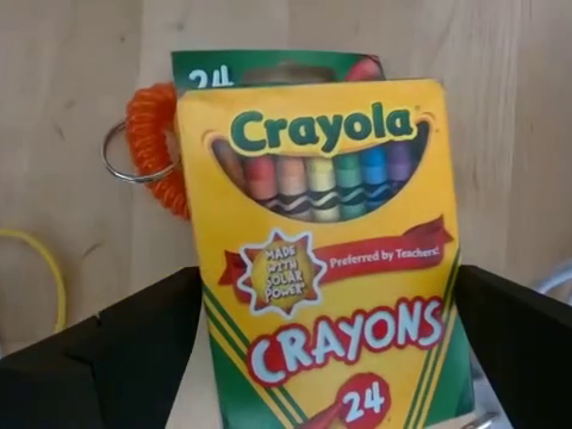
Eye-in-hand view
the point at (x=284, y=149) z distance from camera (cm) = 9.0
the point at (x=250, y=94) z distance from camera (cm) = 8.9
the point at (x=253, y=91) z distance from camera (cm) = 8.9
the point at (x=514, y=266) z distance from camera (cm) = 14.3
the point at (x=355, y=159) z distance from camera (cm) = 9.4
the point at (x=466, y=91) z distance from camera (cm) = 13.2
